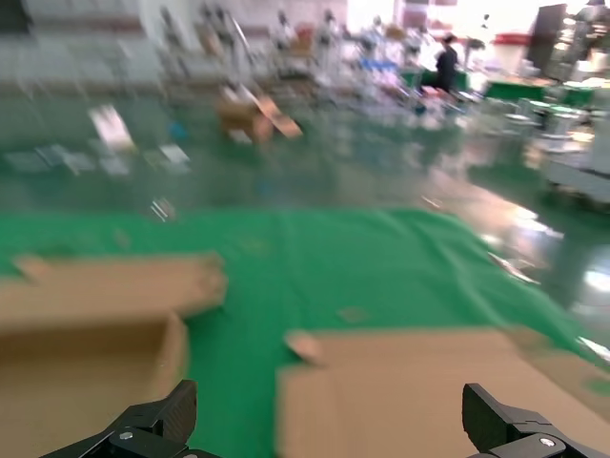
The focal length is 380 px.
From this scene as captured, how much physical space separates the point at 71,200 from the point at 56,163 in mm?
941

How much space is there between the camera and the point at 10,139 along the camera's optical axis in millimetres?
3874

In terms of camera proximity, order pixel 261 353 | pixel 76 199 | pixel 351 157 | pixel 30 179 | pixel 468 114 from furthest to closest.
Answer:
1. pixel 468 114
2. pixel 351 157
3. pixel 30 179
4. pixel 76 199
5. pixel 261 353

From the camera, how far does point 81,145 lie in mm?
3849

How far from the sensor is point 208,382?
1.299 feet

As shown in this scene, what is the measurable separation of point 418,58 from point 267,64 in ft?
8.590

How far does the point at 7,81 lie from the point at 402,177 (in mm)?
6604

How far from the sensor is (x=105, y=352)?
41.8 cm

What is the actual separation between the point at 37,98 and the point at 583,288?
733.8 centimetres

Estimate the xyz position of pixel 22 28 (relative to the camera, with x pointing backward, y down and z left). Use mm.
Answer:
(-5845, -3210, 4499)

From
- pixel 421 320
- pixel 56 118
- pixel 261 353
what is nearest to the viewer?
pixel 261 353

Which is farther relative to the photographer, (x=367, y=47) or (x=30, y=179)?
(x=367, y=47)

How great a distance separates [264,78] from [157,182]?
4.188 metres

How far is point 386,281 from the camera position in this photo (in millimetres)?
578

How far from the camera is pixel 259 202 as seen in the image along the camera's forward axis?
2.859m

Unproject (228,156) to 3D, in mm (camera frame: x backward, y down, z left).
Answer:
(-3797, -765, 801)

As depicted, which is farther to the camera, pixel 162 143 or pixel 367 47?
pixel 367 47

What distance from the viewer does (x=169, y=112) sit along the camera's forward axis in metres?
5.554

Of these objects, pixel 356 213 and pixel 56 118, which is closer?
pixel 356 213

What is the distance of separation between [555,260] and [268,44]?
18.588 ft

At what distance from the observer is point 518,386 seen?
0.367 meters

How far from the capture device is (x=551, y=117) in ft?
13.869

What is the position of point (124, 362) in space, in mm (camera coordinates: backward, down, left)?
(-414, 146, 204)
